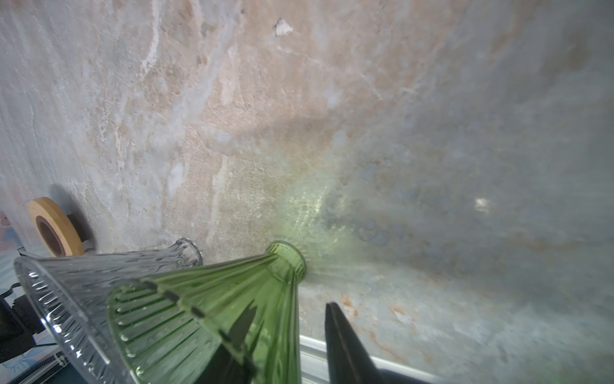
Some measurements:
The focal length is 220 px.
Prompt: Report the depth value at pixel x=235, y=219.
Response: 6.1 in

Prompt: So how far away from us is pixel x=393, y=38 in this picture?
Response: 3.3 in

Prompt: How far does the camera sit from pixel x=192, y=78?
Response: 5.2 in

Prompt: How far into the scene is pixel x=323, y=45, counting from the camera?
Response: 3.7 in

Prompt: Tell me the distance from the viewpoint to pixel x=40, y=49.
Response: 7.6 in

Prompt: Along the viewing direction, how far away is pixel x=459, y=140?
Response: 3.3 in

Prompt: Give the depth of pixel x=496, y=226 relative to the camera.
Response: 3.5 in

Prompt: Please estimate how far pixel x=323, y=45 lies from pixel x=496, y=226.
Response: 4.0 in

